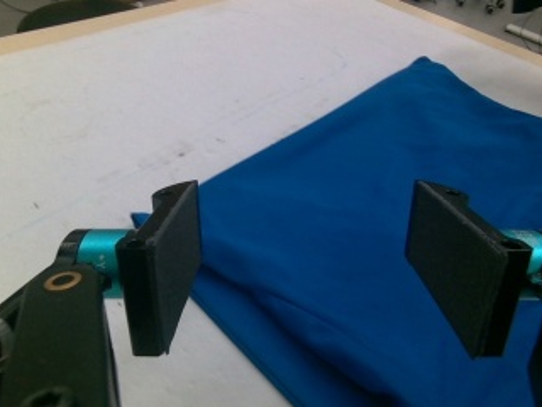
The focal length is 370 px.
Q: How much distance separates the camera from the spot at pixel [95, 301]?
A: 6.4 cm
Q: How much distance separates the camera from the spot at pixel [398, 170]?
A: 27.1 cm
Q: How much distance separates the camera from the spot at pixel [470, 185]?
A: 26.8 cm
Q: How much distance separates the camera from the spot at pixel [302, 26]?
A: 44.1 cm
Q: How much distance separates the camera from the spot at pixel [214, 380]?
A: 16.4 cm
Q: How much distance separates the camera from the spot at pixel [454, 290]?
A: 8.7 cm
